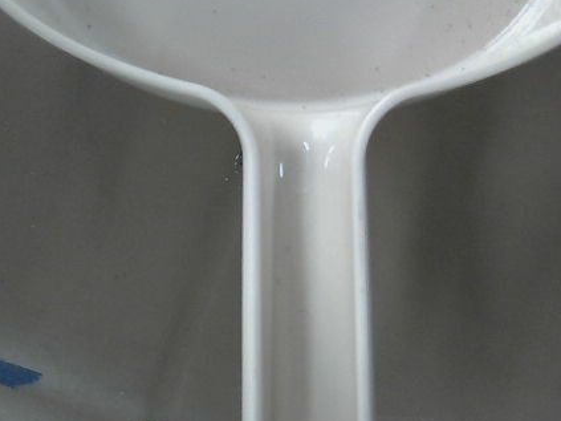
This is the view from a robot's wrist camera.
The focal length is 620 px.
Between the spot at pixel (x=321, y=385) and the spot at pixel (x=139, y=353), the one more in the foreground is the spot at pixel (x=321, y=385).
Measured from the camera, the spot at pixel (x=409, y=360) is 269 mm away.
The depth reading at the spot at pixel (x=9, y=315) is 271 mm.
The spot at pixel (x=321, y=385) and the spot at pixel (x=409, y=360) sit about 130 mm from each other.
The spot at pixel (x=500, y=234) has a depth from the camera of 271 mm.
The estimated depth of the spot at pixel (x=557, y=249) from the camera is 271 mm.
